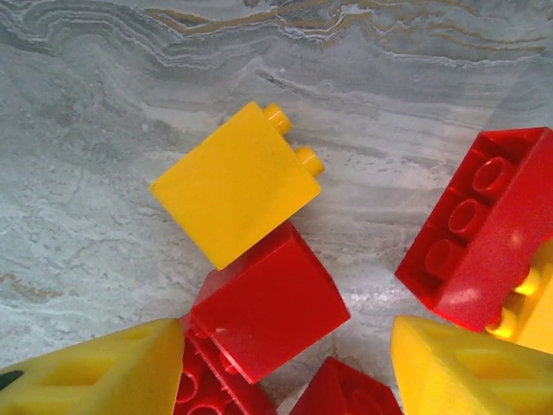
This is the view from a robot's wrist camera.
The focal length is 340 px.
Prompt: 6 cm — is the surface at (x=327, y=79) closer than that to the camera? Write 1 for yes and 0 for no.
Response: 0

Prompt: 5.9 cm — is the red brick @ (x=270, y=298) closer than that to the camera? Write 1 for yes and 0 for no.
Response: 0

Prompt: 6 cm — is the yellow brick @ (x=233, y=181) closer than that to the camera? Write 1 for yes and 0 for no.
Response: 0

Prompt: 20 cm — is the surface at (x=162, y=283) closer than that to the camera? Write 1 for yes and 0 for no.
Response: 1

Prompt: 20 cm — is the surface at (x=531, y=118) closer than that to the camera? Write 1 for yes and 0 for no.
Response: 1

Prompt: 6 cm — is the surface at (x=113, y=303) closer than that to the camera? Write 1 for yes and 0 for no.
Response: 0

